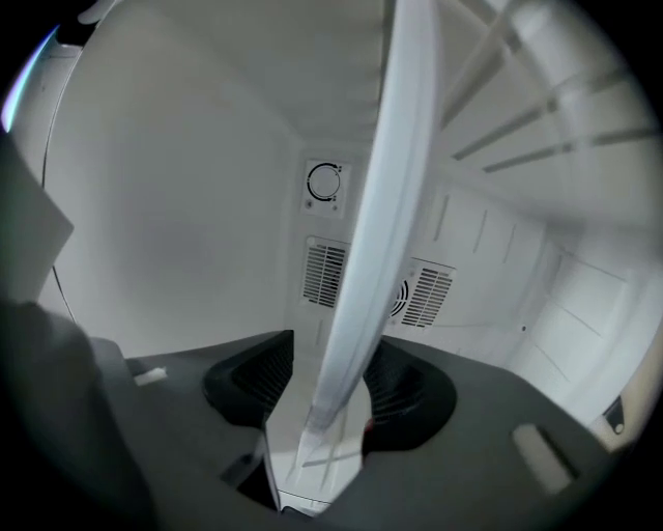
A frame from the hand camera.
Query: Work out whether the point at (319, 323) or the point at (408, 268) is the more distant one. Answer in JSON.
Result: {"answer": "point at (319, 323)"}
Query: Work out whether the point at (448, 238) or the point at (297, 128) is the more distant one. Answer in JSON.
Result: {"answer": "point at (448, 238)"}
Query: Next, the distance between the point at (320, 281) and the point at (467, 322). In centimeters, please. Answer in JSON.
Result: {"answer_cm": 24.0}
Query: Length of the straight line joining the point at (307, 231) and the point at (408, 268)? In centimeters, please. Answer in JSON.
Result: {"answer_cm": 13.9}
